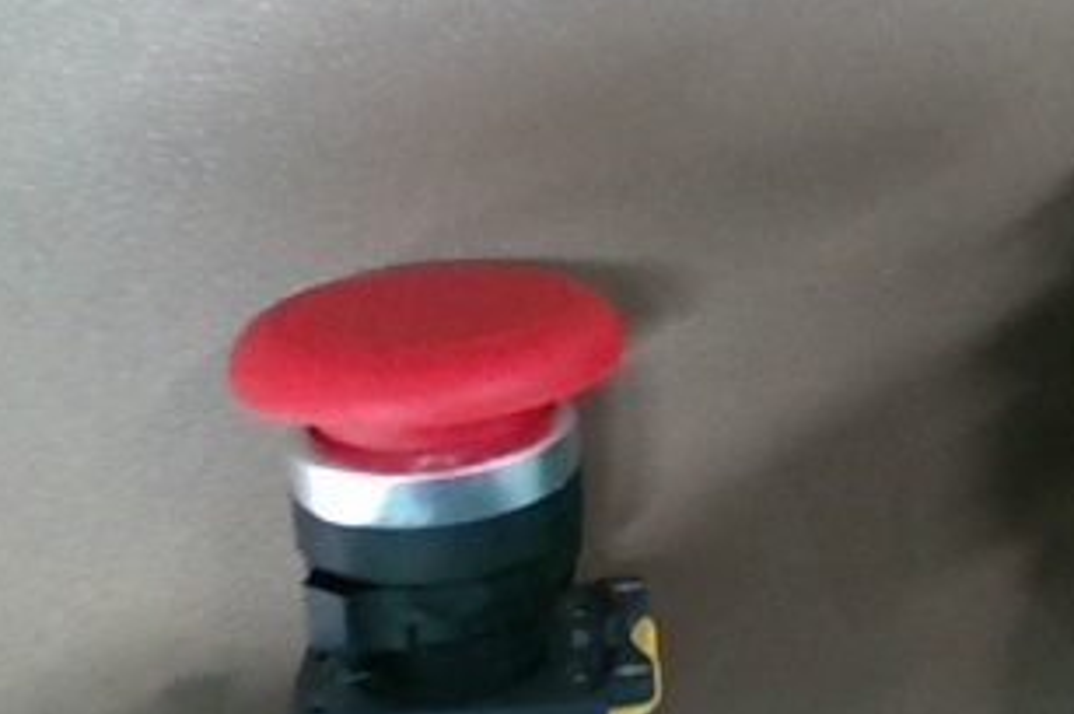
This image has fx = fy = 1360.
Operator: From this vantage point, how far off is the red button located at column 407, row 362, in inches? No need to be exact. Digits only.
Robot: 5
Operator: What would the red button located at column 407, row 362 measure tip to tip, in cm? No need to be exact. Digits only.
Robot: 4
